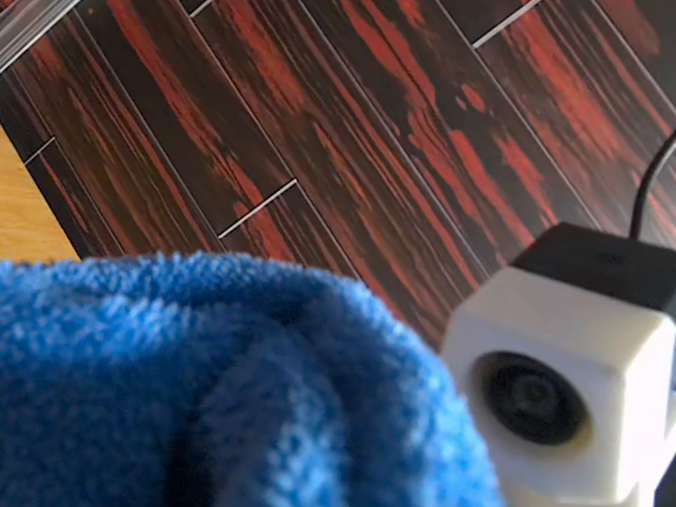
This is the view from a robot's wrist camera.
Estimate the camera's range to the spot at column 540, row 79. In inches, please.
28.3 inches
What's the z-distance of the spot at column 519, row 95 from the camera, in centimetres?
71.8 centimetres
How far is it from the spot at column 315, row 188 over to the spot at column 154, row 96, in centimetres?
22.2 centimetres
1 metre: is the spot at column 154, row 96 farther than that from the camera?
No
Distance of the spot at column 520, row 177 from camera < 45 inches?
Yes
